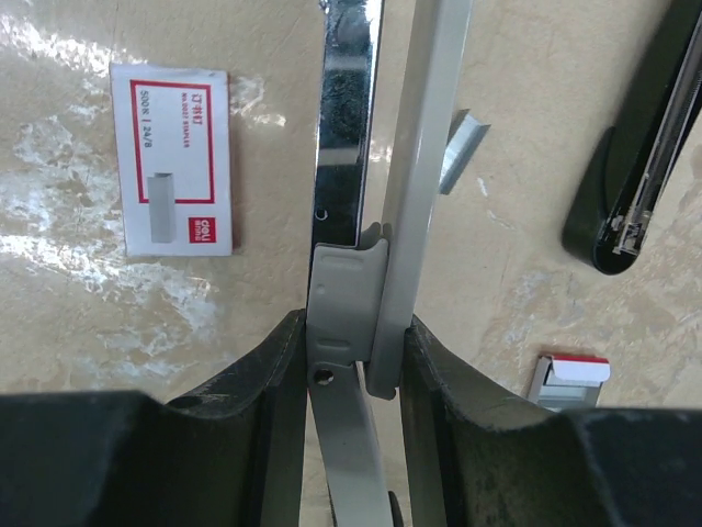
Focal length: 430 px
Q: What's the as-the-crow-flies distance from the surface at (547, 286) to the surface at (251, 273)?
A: 148 millimetres.
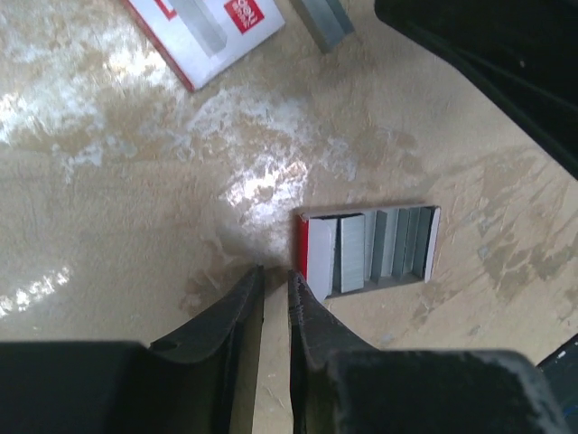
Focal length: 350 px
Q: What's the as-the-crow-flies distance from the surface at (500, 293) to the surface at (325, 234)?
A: 142 millimetres.
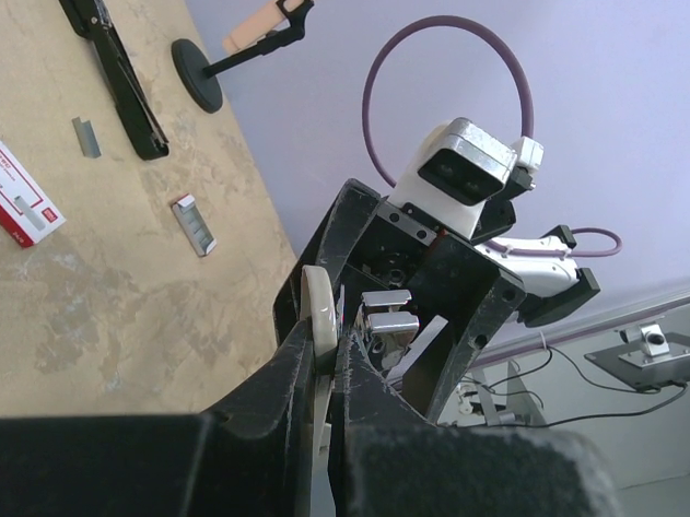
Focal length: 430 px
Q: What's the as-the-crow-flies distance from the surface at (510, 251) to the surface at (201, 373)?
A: 354 millimetres.
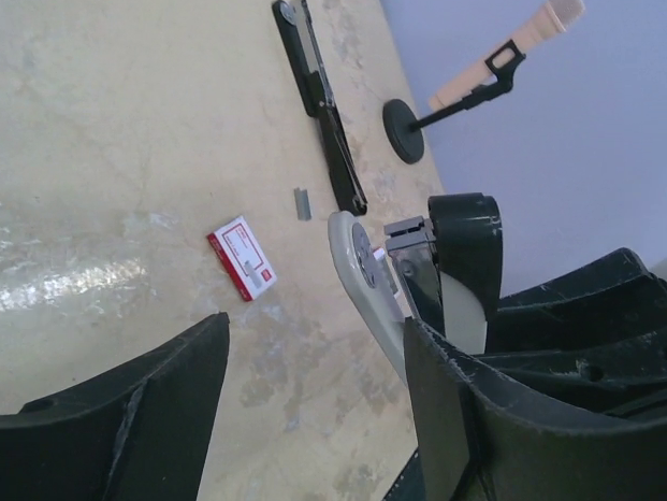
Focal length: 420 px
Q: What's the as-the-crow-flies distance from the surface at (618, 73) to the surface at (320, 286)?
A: 601 millimetres.
